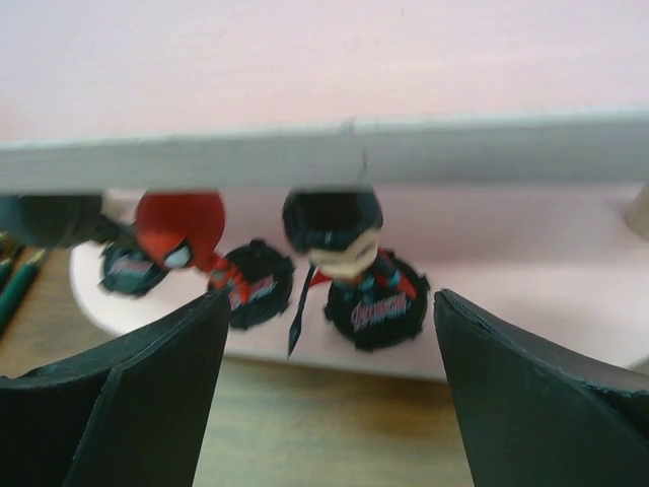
Along the tool's pointing axis, how far past the tip is the black-haired figurine at (377, 303) in inches? Answer in JSON.
Answer:
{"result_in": 1.3}
To center the gripper on the black-haired figurine at (377, 303), go left or right? Answer in JSON.
Answer:
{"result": "right"}
